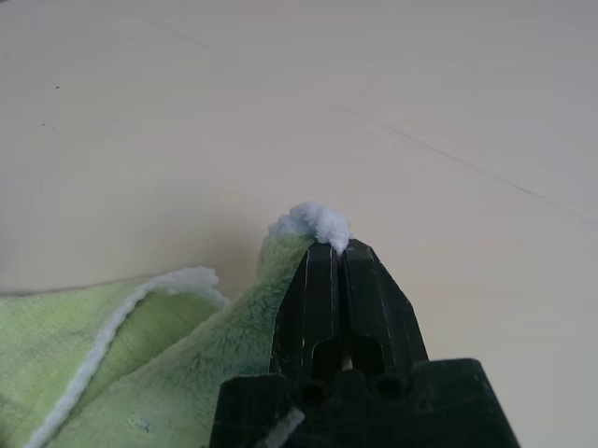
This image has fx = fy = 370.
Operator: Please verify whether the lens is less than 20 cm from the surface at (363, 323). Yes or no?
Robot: Yes.
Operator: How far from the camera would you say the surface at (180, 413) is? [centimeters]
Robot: About 15.8 cm.
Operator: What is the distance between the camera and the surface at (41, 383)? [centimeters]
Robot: About 19.1 cm.
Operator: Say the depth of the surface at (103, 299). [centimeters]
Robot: About 22.4 cm.
